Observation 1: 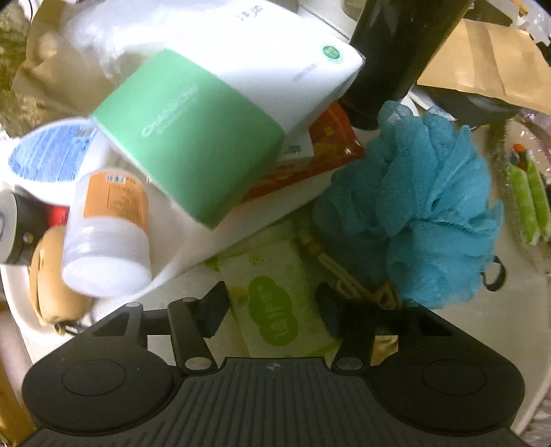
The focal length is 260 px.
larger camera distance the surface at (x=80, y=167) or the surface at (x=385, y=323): the surface at (x=80, y=167)
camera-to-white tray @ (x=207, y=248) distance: 14.5 centimeters
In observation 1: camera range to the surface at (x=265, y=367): 5.9 centimeters
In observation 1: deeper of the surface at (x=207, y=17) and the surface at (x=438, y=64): the surface at (x=438, y=64)
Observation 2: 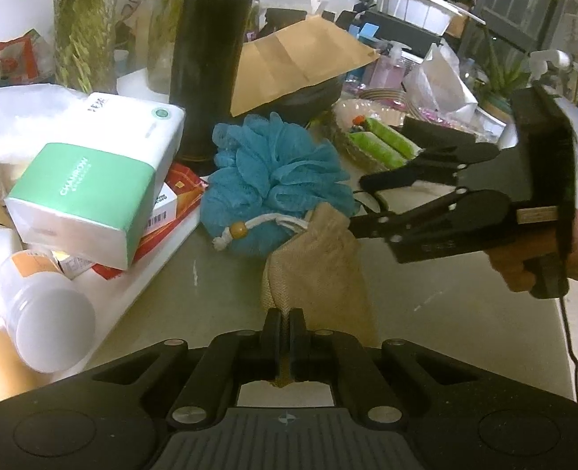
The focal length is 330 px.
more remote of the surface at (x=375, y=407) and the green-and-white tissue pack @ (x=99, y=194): the green-and-white tissue pack @ (x=99, y=194)
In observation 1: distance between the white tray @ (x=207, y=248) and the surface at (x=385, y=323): 10.3 centimeters
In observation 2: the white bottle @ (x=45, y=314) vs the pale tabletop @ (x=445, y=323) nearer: the white bottle
